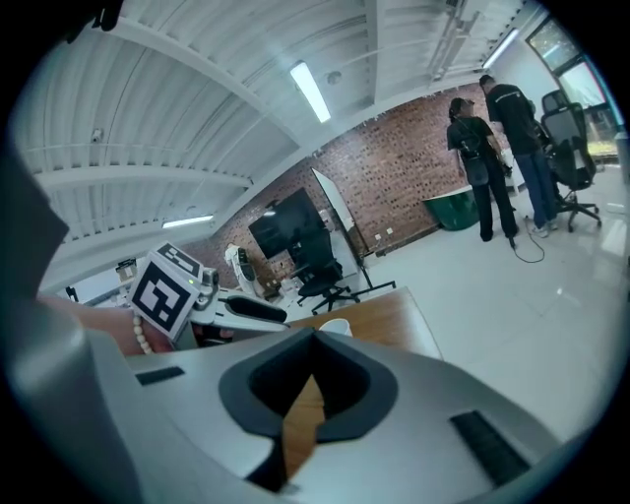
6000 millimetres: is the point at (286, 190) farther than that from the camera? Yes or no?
No
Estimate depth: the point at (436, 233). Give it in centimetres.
221.1
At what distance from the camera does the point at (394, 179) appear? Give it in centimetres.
237.3
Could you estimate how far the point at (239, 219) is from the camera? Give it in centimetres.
351.0
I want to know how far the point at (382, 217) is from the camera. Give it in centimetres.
259.8
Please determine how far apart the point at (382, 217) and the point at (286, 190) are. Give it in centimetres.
199.9
